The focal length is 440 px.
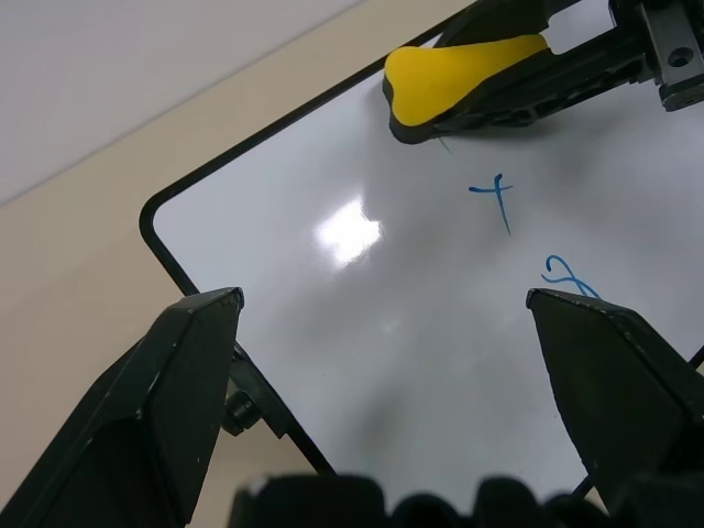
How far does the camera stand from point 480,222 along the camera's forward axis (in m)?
0.19

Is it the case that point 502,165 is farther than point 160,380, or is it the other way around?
point 502,165

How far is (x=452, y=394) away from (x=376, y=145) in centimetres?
11.0

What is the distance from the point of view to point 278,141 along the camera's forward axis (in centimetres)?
18.3

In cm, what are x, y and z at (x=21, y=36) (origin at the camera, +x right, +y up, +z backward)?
(-14.7, 10.2, -19.0)

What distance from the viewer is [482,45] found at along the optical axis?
7.17 inches

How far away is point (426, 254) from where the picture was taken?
0.602ft

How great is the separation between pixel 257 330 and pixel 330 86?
0.12 metres

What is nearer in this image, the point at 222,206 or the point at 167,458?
the point at 167,458

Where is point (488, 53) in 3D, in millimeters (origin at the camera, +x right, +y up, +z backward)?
(58, 90, -182)

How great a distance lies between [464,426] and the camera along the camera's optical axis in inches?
6.73

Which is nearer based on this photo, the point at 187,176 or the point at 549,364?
the point at 549,364

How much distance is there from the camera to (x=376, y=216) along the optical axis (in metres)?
0.18

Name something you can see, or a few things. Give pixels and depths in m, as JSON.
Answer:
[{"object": "yellow eraser", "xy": [462, 73], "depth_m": 0.181}]

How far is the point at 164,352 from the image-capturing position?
67mm

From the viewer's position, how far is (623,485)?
0.230 feet

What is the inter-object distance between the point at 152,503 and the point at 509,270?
16.2cm
